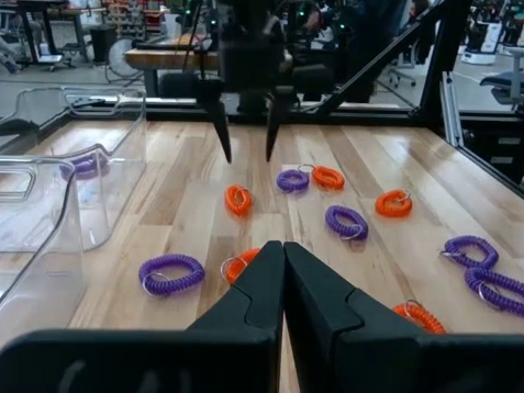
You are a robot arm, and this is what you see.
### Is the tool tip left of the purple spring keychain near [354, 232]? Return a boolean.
True

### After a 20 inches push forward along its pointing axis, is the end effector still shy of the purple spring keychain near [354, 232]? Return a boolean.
False

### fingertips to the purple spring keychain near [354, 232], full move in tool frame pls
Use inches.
3.6 right, 4.1 down and 9.6 forward

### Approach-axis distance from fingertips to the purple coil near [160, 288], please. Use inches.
6.1

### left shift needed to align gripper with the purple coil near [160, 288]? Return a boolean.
True

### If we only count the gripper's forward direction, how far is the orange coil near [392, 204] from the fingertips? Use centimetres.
30.6

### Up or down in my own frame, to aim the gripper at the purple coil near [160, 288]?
down

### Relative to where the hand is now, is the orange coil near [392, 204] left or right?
right

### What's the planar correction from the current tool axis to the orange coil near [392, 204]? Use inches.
6.1 right and 3.8 down

